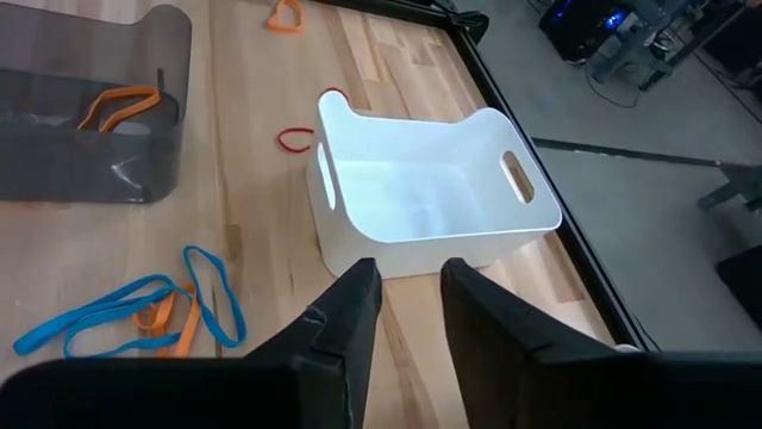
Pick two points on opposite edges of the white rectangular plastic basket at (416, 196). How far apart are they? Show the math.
Real span ≈ 21.3 cm
Opposite edges: (307, 182), (554, 194)
Apparent span = √((554 - 307)² + (194 - 182)²) = 247 px
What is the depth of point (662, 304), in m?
1.818
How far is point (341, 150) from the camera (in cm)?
36.1
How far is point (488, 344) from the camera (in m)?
0.074
